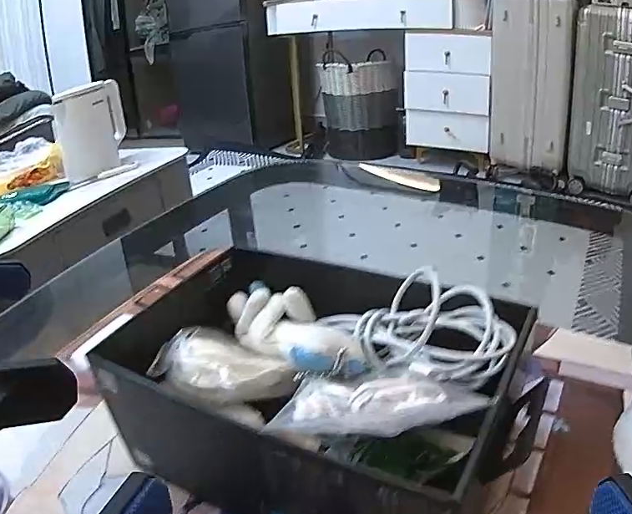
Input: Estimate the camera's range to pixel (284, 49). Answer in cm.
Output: Close to 235.7 centimetres.
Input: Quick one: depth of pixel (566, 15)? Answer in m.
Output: I'd estimate 1.518 metres.
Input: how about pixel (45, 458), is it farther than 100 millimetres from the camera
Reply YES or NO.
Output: YES
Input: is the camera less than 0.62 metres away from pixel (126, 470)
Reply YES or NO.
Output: YES
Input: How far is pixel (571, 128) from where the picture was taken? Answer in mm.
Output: Maybe 1696 millimetres.
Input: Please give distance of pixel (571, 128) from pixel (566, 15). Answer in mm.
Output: roughly 432 millimetres
